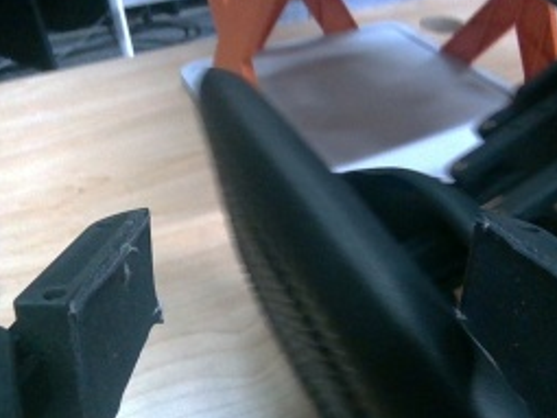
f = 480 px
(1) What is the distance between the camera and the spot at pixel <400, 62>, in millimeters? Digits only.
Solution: 443
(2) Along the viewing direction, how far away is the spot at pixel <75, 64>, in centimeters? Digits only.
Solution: 161.6
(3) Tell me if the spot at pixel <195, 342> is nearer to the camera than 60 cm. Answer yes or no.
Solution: Yes
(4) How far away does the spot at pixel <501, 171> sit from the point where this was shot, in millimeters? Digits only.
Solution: 176
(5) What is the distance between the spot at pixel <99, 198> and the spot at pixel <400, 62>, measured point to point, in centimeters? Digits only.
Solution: 29.3
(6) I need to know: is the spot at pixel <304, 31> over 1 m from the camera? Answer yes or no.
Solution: No
